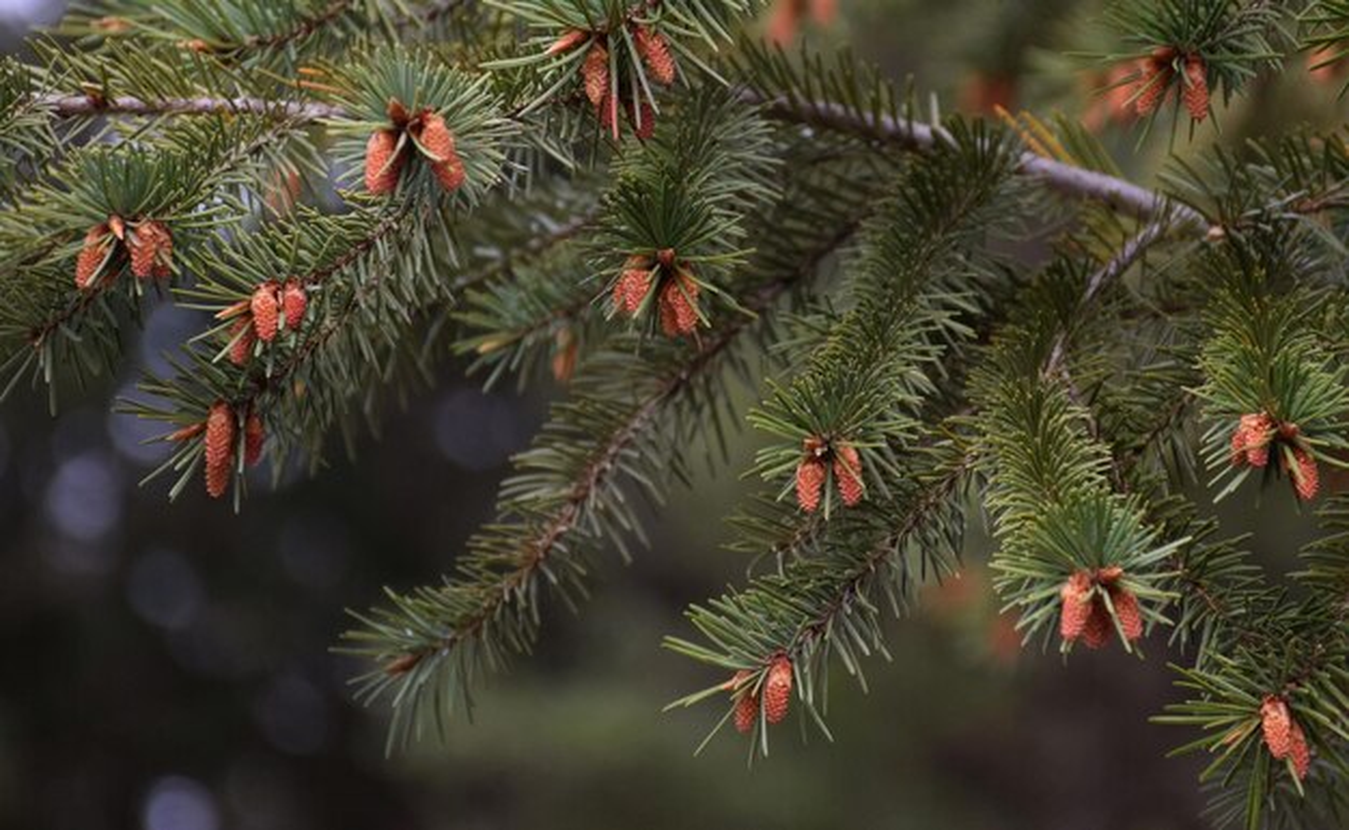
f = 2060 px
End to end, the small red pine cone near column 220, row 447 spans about 0.020 metres.
